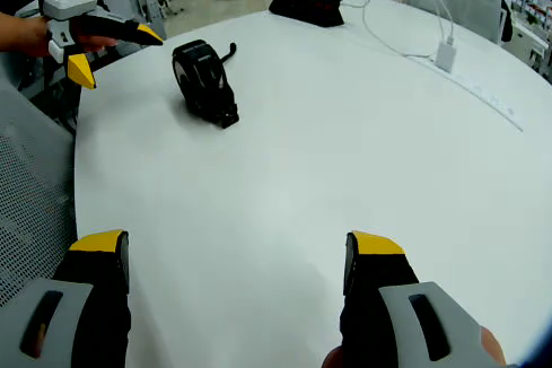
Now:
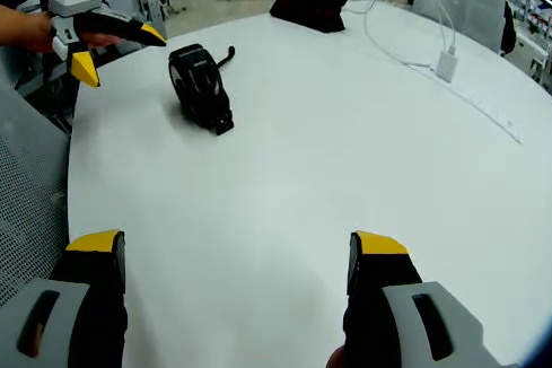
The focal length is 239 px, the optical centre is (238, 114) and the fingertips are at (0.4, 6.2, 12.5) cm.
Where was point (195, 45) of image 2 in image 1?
[199, 41]
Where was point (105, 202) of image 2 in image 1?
[111, 201]
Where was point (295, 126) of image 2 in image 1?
[299, 119]
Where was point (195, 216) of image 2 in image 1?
[203, 210]
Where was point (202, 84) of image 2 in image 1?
[207, 78]
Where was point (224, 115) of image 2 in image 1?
[229, 109]
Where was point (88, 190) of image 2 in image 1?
[95, 190]
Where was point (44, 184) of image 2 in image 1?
[50, 185]
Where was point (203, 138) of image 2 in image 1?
[208, 132]
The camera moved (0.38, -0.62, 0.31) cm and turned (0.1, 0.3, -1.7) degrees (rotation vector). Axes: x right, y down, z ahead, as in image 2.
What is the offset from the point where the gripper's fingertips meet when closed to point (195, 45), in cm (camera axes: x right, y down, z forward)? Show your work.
In image 1: (199, 41)
Lens distortion: small
With the camera's turn undone = (199, 41) rotated by (-0.1, -0.3, 1.7) degrees = (200, 40)
Parallax in x = 200 − 195 = 5 px, too small to triangulate
Depth by eye ≈ 27.3 cm
Right of the camera ≈ -5.1 cm
Down from the camera ≈ -8.2 cm
From the fingertips = (right, down, depth) − fingertips = (-5.1, -8.2, 27.3) − (0.4, 6.2, 12.5) = (-5.5, -14.4, 14.8) cm
Between the fingers? no
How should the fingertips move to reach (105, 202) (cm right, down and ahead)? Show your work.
In image 1: (111, 201)
Lens distortion: too large to triangulate
Depth by eye ≈ 20.7 cm
Right of the camera ≈ -13.7 cm
Down from the camera ≈ 9.0 cm
From the fingertips = (right, down, depth) − fingertips = (-13.7, 9.0, 20.7) − (0.4, 6.2, 12.5) = (-14.1, 2.8, 8.2) cm
Between the fingers? no
